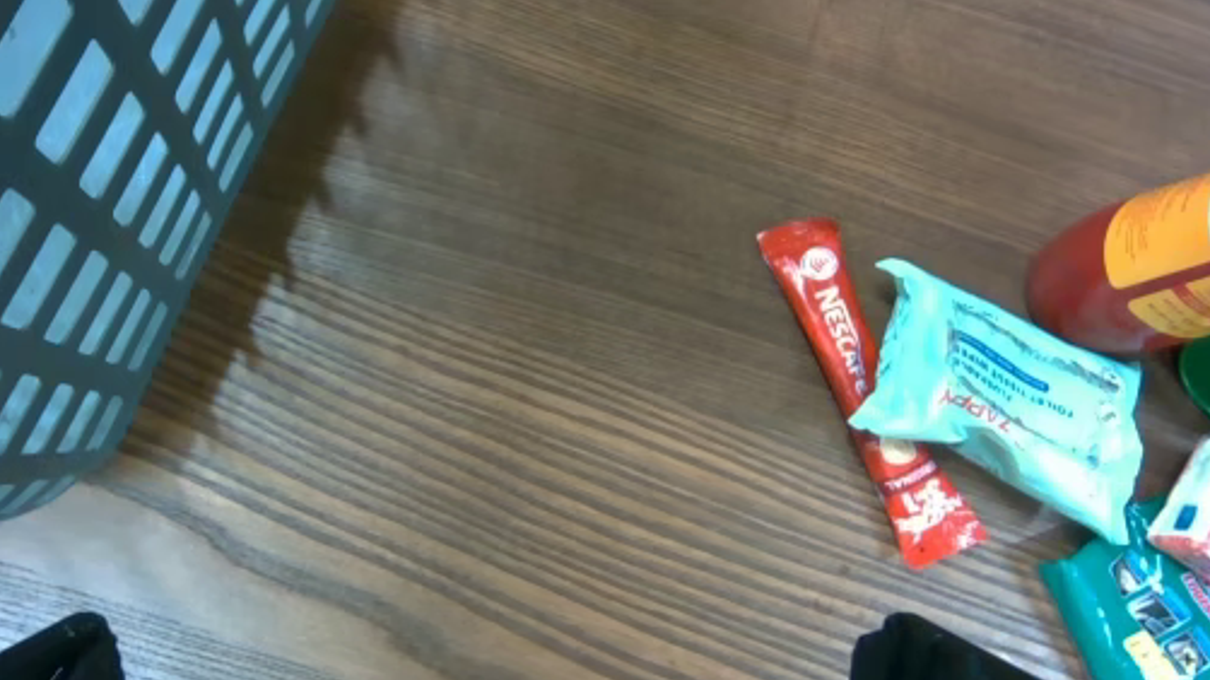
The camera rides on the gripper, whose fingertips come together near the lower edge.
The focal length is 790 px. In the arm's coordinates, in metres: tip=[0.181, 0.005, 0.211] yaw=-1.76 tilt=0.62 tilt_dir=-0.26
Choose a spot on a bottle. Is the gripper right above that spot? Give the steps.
Bottle: at (1150, 278)
Where the gripper would land: (470, 550)
Offset right in the picture ≈ 0.247 m
Offset up in the picture ≈ 0.102 m
Picture right, in the arm's axes = (cos(yaw), sin(yaw)) = (cos(-1.76), sin(-1.76)) = (-0.188, -0.982)
Picture up, in the arm's axes = (-sin(yaw), cos(yaw)) = (0.982, -0.188)
Move = offset right × picture right + offset up × picture up = 0.247 × (-0.188, -0.982) + 0.102 × (0.982, -0.188) = (0.054, -0.262) m
Target = tip + move = (0.181, 0.005) + (0.054, -0.262) = (0.235, -0.257) m
Length of the move = √(0.054² + (-0.262)²) = 0.268 m
Lined up (within 0.02 m)? 0.268 ≥ 0.02, so no
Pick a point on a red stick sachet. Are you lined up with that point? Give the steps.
Red stick sachet: at (936, 522)
Where the gripper would land: (470, 550)
Offset right in the picture ≈ 0.190 m
Offset up in the picture ≈ 0.013 m
Picture right, in the arm's axes = (cos(yaw), sin(yaw)) = (cos(-1.76), sin(-1.76)) = (-0.188, -0.982)
Picture up, in the arm's axes = (-sin(yaw), cos(yaw)) = (0.982, -0.188)
Move = offset right × picture right + offset up × picture up = 0.190 × (-0.188, -0.982) + 0.013 × (0.982, -0.188) = (-0.023, -0.189) m
Target = tip + move = (0.181, 0.005) + (-0.023, -0.189) = (0.158, -0.184) m
Length of the move = √((-0.023)² + (-0.189)²) = 0.190 m
Lined up (within 0.02 m)? 0.190 ≥ 0.02, so no
